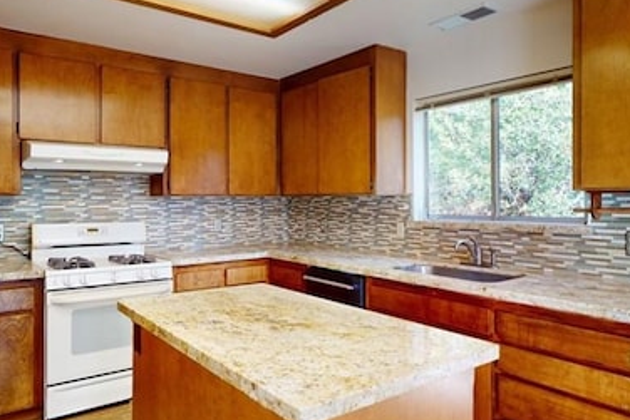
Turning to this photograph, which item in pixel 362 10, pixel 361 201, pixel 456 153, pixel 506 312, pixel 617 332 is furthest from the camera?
pixel 361 201

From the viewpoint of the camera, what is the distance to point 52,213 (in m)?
3.50

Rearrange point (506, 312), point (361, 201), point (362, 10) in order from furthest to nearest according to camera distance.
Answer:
point (361, 201) > point (362, 10) > point (506, 312)

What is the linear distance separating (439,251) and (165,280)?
1.80 metres

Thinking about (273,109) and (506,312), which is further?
(273,109)

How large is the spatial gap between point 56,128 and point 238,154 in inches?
53.6

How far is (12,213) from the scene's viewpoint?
3345mm

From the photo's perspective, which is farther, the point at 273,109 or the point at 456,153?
the point at 273,109

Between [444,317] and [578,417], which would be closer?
[578,417]

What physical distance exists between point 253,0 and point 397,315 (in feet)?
6.12

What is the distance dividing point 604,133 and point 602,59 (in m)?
0.32

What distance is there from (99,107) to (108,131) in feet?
0.54

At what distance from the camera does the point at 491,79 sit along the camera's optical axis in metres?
3.00

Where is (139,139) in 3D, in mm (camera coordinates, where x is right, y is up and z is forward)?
(-1245, 506, 3586)

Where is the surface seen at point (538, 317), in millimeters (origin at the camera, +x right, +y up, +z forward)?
(952, -453, 2141)

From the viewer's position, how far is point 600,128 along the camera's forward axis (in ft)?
7.18

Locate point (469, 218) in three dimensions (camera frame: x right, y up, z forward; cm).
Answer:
(100, -5, 323)

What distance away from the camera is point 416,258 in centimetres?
340

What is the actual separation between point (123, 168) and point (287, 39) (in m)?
1.45

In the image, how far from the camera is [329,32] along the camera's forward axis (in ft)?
10.2

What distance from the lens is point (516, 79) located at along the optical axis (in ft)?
9.45

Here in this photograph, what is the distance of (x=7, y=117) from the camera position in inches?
121

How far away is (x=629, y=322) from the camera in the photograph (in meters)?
1.84
